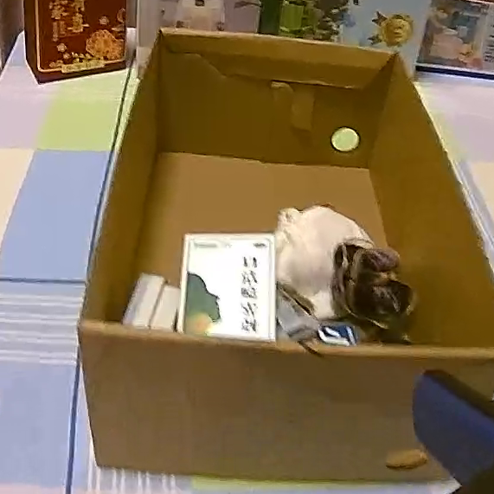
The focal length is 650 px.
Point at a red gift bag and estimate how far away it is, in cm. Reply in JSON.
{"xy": [78, 2], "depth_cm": 66.0}
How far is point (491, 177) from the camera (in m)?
0.627
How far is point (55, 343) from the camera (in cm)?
43.6
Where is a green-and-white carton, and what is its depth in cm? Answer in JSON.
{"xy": [229, 287], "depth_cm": 37.6}
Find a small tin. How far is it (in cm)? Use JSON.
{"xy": [147, 298], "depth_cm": 38.4}
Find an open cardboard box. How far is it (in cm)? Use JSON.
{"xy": [290, 422], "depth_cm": 31.9}
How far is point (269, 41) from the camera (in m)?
0.536
